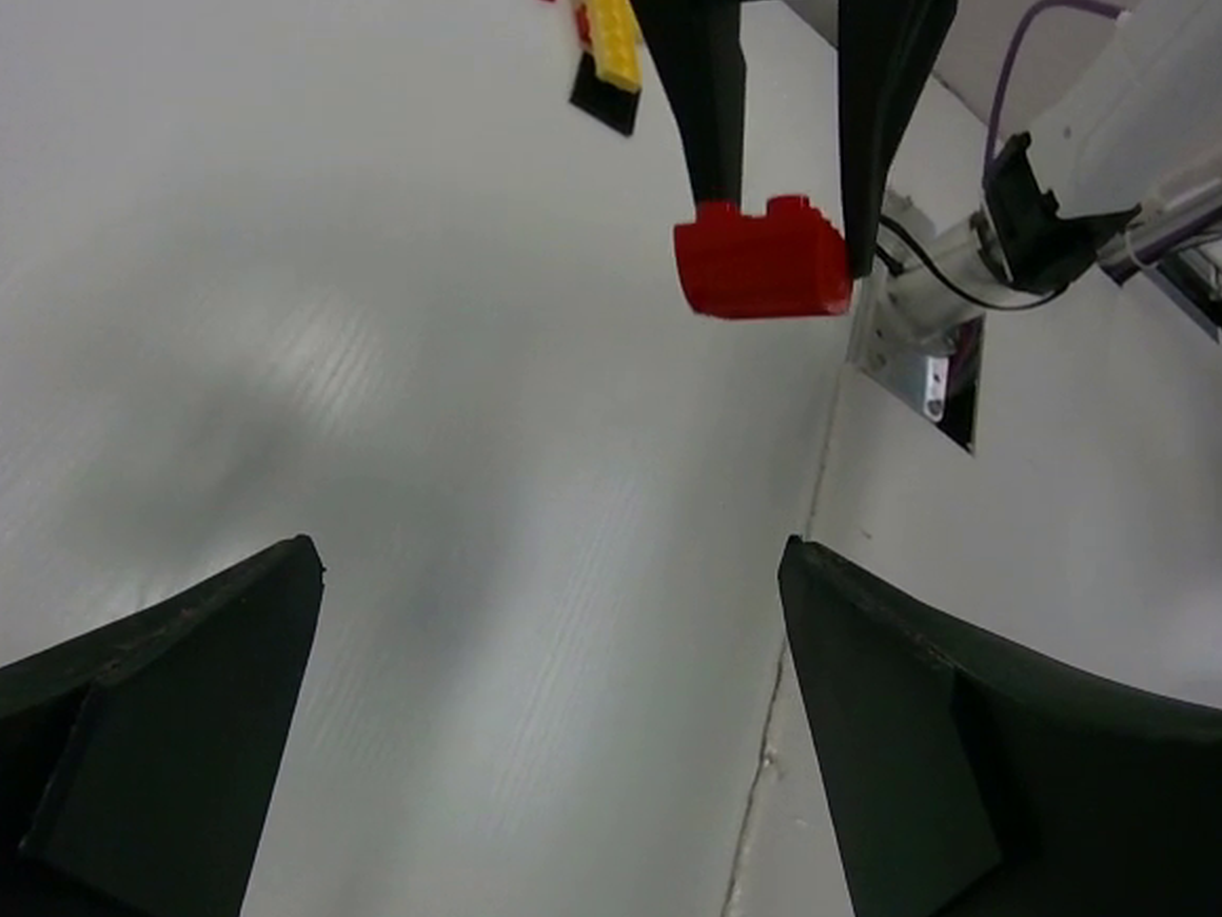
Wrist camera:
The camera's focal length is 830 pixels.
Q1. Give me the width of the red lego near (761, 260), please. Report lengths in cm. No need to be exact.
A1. 2 cm

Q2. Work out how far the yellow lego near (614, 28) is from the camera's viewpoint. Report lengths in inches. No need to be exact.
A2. 22 in

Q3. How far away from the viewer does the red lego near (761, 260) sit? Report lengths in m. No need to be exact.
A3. 0.18 m

